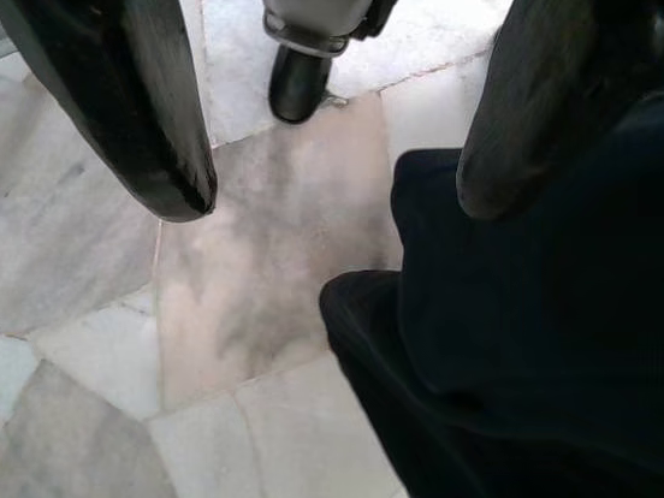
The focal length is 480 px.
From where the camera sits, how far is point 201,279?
65.4 centimetres

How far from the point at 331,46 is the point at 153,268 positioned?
0.400 metres

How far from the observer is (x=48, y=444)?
0.657 metres

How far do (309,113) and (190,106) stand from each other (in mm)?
569

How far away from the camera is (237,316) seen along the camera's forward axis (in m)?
0.664

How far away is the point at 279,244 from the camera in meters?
0.660

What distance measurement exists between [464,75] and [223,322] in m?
0.481

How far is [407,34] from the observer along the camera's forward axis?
2.128 feet

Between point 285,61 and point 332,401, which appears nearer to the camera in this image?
point 285,61

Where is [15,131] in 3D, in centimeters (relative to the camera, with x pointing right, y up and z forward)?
(-41.5, 15.4, 61.5)

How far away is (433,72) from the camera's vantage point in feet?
2.154

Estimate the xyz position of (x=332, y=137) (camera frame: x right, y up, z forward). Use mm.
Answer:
(0, 153, 653)

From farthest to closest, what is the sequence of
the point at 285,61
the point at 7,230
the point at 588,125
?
the point at 7,230 → the point at 285,61 → the point at 588,125

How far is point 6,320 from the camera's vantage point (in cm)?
63.5

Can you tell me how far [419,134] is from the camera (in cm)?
66.2

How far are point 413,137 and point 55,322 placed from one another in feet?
1.801

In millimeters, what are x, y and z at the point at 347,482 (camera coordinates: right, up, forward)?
(22, -345, 705)

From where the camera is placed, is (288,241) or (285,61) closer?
(285,61)

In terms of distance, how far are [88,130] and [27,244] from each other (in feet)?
2.224

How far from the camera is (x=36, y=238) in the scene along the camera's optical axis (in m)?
0.629

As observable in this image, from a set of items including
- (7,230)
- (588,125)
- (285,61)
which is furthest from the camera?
(7,230)

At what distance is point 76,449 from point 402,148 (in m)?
0.617
